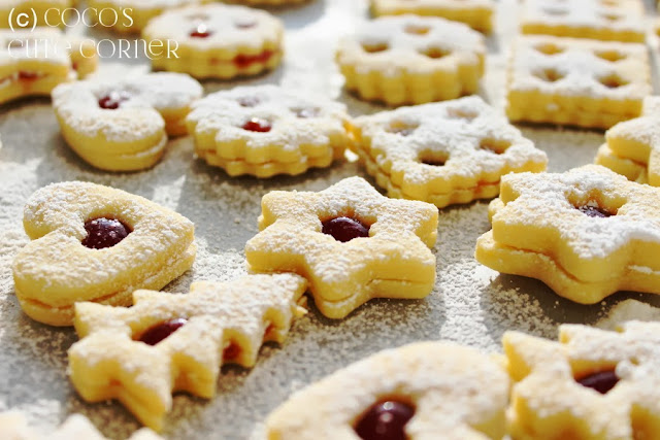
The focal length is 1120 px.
larger_object the cookie with cut-out center at pixel (x=177, y=340) vs the red jam filling at pixel (x=104, y=233): The cookie with cut-out center
farther of the cookie with cut-out center at pixel (x=177, y=340) and the square cookie at pixel (x=576, y=81): The square cookie
the square cookie at pixel (x=576, y=81) span: 4.5 cm
distance camera to the red jam filling at pixel (x=104, y=233): 28.7 cm
measured distance the red jam filling at pixel (x=104, y=233) to the cookie with cut-out center at pixel (x=177, y=340): 4.5 cm
